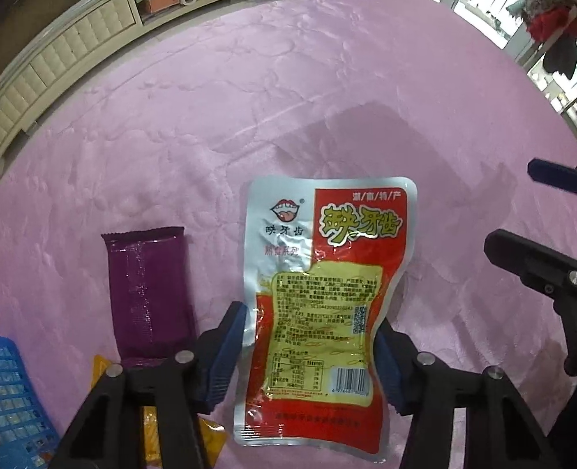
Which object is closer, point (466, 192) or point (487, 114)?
point (466, 192)

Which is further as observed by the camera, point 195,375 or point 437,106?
point 437,106

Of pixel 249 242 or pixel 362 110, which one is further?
pixel 362 110

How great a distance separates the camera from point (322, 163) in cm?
13.6

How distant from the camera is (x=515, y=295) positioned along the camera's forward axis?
0.116 m

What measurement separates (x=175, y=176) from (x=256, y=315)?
8.9 cm

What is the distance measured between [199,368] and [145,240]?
2.84 inches

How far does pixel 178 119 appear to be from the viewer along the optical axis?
0.144m

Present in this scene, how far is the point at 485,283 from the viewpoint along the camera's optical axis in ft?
0.391

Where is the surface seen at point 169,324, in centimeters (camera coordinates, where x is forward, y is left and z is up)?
(10.4, 5.7, -4.2)

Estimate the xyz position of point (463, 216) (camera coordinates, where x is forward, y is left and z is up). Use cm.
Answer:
(13.1, -10.9, 1.3)

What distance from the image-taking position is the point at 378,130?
0.475ft

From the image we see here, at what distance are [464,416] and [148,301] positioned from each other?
193mm

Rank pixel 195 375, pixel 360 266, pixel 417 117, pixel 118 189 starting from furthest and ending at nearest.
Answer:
1. pixel 417 117
2. pixel 118 189
3. pixel 360 266
4. pixel 195 375

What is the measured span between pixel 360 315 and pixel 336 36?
0.231 metres

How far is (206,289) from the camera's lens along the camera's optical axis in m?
0.116

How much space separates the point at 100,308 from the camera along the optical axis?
11.0cm

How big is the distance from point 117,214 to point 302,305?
4.66 inches

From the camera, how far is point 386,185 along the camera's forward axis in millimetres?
101

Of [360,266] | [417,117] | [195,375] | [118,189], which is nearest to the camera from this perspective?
[195,375]

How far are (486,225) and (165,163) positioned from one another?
0.686 ft

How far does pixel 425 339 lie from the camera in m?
0.110

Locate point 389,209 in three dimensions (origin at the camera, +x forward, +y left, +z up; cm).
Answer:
(10.0, -4.2, 1.1)
